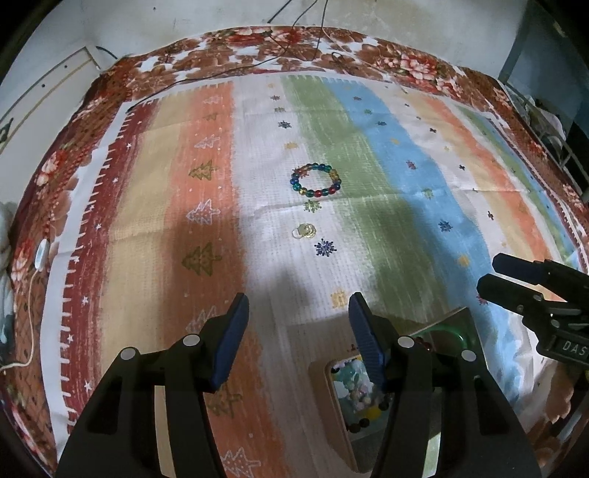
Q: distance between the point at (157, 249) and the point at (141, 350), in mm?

115 mm.

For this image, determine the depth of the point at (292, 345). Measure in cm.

19.1 cm.

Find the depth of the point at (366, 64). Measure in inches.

22.7 in.

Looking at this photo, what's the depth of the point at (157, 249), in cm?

22.3 cm.

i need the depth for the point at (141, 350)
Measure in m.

0.166 m.

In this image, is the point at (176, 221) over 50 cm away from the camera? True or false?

False.

